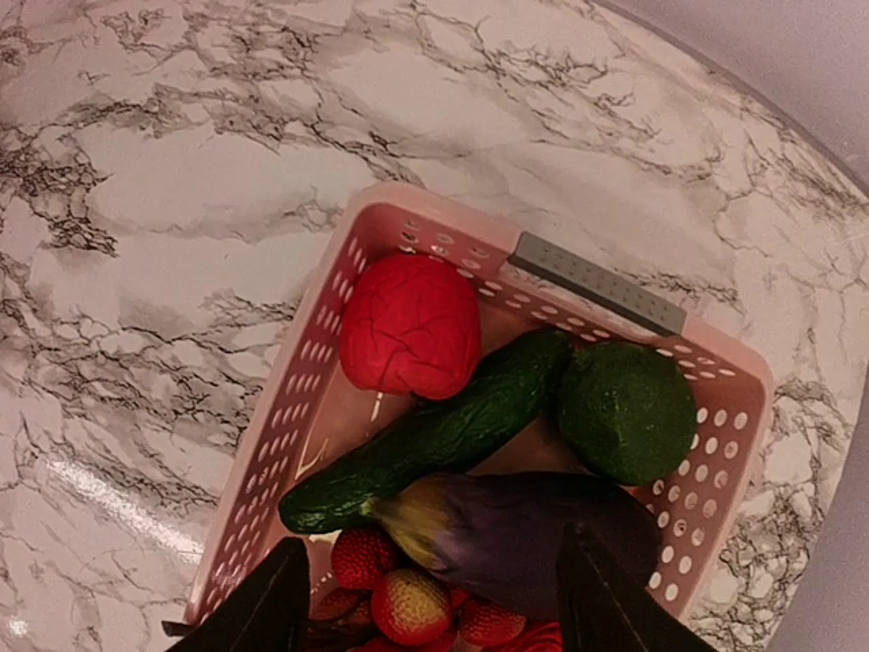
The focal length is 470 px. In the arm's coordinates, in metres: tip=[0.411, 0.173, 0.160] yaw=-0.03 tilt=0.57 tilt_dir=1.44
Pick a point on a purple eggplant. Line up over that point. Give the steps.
Purple eggplant: pixel (484, 533)
Spot straight below the gripper: (409, 467)
Error right in the image: about 0.028 m
Error up in the image: about -0.021 m
Image right, in the arm's axes = (cos(yaw), sin(yaw)) = (cos(-0.03), sin(-0.03)) = (1.000, -0.030)
Image up, in the arm's axes = (-sin(yaw), cos(yaw)) = (0.030, 1.000)
Move = error right * image right + error up * image up = 0.028 * (1.000, -0.030) + (-0.021) * (0.030, 1.000) = (0.027, -0.022) m
Target = tip + move = (0.411, 0.173) + (0.027, -0.022) = (0.438, 0.151) m
Distance to move = sqrt(0.027^2 + (-0.022)^2) = 0.035 m
Lined up to begin with (within 0.02 m)? 0.035 >= 0.02, so no
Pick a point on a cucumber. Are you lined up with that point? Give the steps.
Cucumber: pixel (448, 435)
Spot straight below the gripper: (409, 467)
Error right in the image: about 0.019 m
Error up in the image: about 0.014 m
Image right, in the arm's axes = (cos(yaw), sin(yaw)) = (cos(-0.03), sin(-0.03)) = (1.000, -0.030)
Image up, in the arm's axes = (-sin(yaw), cos(yaw)) = (0.030, 1.000)
Move = error right * image right + error up * image up = 0.019 * (1.000, -0.030) + 0.014 * (0.030, 1.000) = (0.019, 0.013) m
Target = tip + move = (0.411, 0.173) + (0.019, 0.013) = (0.430, 0.186) m
Distance to move = sqrt(0.019^2 + 0.013^2) = 0.023 m
Lined up (within 0.02 m)? 0.023 >= 0.02, so no
